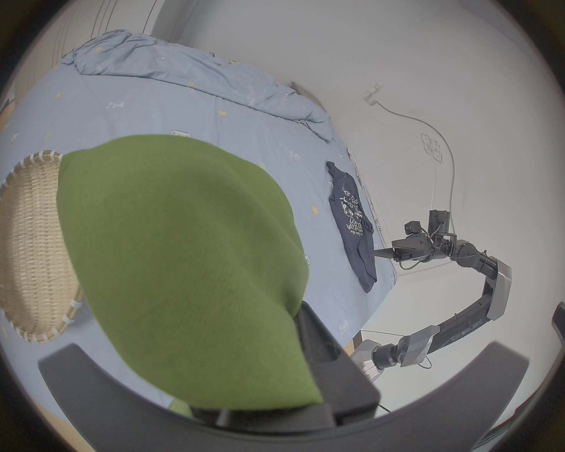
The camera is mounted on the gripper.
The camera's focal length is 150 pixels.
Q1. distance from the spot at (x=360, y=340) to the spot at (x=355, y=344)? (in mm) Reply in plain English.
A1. The straight-line distance between the spot at (x=360, y=340) and the spot at (x=355, y=344) is 90 mm.

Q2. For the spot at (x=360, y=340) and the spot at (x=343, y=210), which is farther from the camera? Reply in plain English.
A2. Checking the spot at (x=360, y=340) against the spot at (x=343, y=210), the farther from the camera turns out to be the spot at (x=360, y=340).

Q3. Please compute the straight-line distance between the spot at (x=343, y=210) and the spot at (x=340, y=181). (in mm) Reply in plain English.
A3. From the spot at (x=343, y=210) to the spot at (x=340, y=181) it is 140 mm.

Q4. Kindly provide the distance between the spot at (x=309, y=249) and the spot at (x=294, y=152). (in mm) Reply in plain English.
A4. The spot at (x=309, y=249) and the spot at (x=294, y=152) are 393 mm apart.

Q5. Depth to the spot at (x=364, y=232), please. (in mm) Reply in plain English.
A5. The distance from the camera to the spot at (x=364, y=232) is 708 mm.

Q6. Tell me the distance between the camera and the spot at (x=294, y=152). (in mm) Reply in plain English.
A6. The spot at (x=294, y=152) is at a depth of 574 mm.

